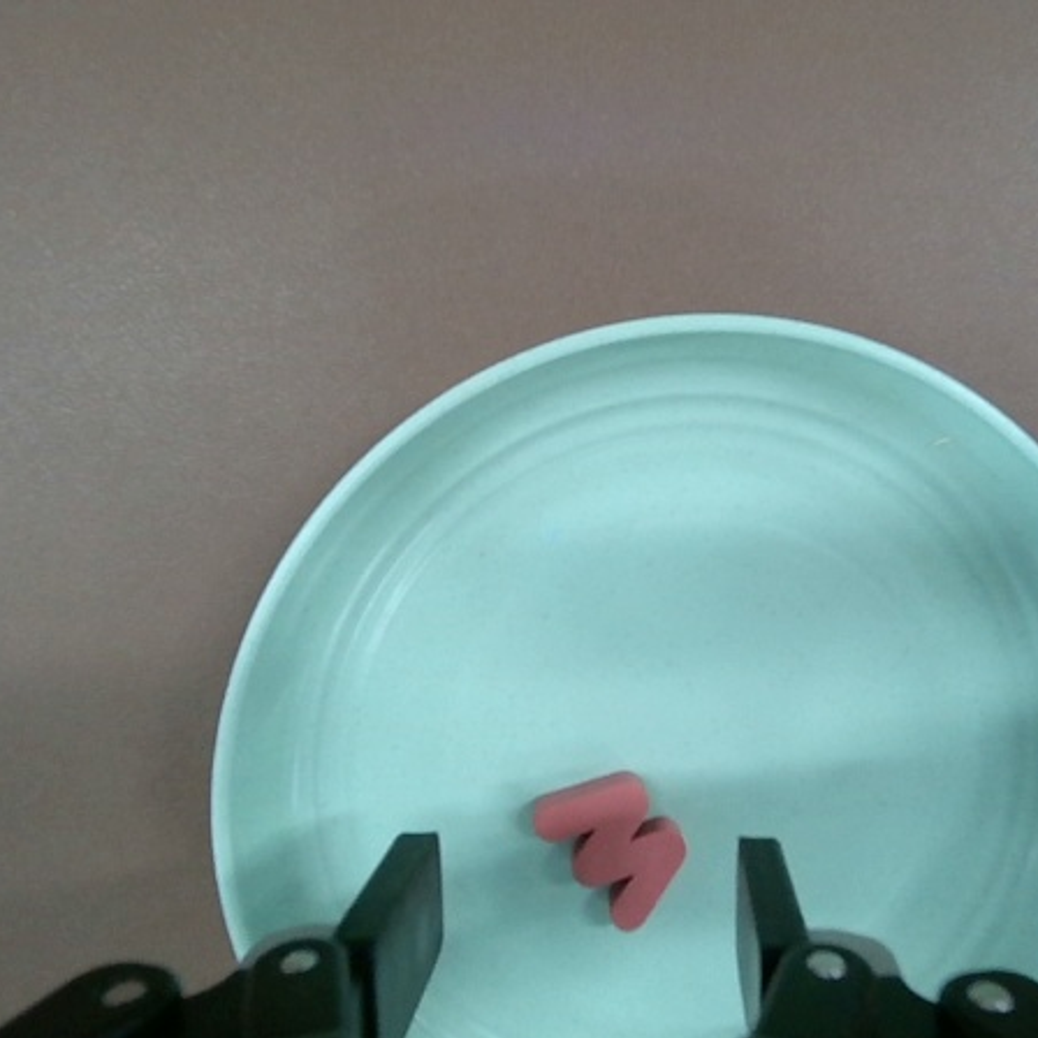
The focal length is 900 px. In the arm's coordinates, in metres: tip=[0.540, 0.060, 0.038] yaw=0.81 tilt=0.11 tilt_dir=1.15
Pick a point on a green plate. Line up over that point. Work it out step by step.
Green plate: at (717, 534)
Going straight down, the gripper lands at: (585, 819)
Error right in the image ≈ 0.029 m
Error up in the image ≈ 0.062 m
Image right, in the arm's axes = (cos(yaw), sin(yaw)) = (cos(0.81), sin(0.81)) = (0.689, 0.724)
Image up, in the arm's axes = (-sin(yaw), cos(yaw)) = (-0.724, 0.689)
Move = error right × image right + error up × image up = 0.029 × (0.689, 0.724) + 0.062 × (-0.724, 0.689) = (-0.025, 0.064) m
Target = tip + move = (0.540, 0.060) + (-0.025, 0.064) = (0.515, 0.124) m
Distance to move = √((-0.025)² + 0.064²) = 0.069 m
Lined up to begin with (within 0.02 m)? 0.069 ≥ 0.02, so no
